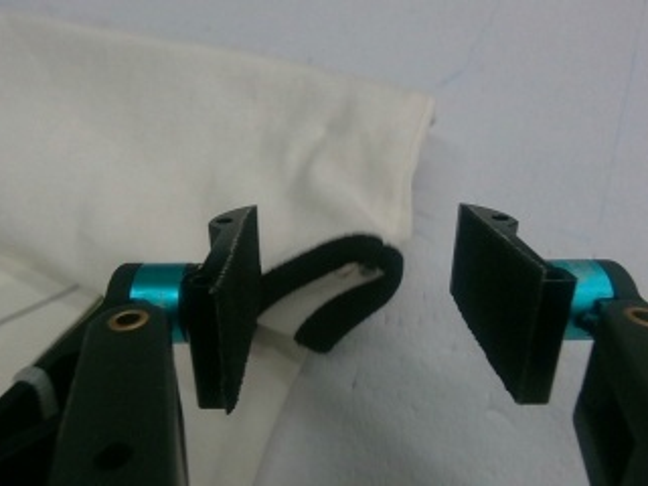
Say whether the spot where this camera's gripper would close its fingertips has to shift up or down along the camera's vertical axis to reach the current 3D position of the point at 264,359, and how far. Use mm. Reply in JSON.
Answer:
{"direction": "down", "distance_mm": 29}

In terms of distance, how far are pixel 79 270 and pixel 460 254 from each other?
0.411 feet

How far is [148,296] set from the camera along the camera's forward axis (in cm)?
7.5

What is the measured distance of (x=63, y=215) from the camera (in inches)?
6.42

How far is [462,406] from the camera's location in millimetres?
121

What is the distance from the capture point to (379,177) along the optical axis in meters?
0.149

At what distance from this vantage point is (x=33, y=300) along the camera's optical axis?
148 mm

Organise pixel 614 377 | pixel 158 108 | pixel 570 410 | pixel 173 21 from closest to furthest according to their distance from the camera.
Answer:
pixel 614 377, pixel 570 410, pixel 158 108, pixel 173 21

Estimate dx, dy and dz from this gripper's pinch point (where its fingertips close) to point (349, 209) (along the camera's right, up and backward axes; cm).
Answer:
(0.2, 1.7, -2.6)

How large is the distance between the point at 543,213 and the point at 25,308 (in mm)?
184

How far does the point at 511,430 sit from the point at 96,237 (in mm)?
145

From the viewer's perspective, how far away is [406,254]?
150mm

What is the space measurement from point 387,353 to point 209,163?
0.098 metres

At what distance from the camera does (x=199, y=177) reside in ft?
0.552

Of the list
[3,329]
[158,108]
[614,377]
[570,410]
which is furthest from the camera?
[158,108]

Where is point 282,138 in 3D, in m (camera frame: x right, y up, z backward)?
(-0.016, 0.040, -0.168)

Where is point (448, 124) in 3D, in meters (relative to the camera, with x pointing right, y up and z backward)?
(0.054, 0.051, -0.192)

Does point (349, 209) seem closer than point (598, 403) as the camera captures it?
No

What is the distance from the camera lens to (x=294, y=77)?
17.7cm

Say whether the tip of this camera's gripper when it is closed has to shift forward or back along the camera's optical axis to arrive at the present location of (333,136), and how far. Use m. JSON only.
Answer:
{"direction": "forward", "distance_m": 0.051}

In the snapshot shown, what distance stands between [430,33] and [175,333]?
22.5 cm

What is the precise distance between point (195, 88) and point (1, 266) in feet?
0.334

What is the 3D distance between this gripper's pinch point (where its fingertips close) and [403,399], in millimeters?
42

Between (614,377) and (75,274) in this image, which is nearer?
(614,377)

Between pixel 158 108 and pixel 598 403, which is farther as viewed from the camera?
pixel 158 108

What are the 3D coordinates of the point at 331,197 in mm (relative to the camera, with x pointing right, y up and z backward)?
(2, 15, -145)

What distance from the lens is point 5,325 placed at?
14.2 cm
